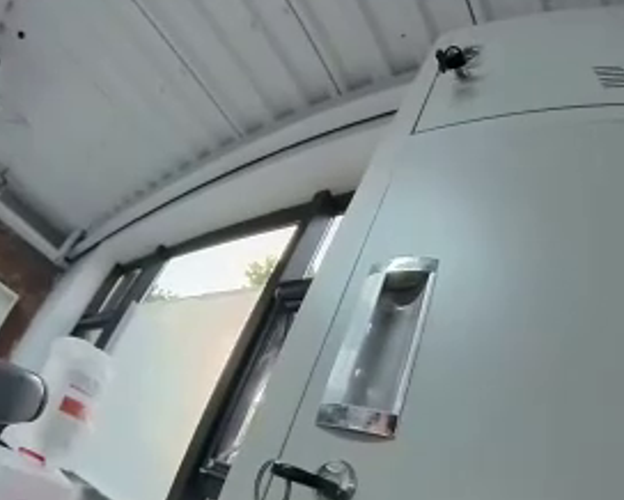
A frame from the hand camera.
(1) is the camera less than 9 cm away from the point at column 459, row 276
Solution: no
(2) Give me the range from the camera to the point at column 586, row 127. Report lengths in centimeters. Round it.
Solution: 22 cm.
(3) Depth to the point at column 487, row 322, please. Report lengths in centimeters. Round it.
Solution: Roughly 14 cm from the viewpoint.
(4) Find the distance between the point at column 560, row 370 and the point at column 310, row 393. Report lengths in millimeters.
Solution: Roughly 117 mm.
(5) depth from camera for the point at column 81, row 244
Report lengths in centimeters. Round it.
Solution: Approximately 372 cm.
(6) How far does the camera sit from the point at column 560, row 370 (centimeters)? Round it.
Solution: Around 11 cm.
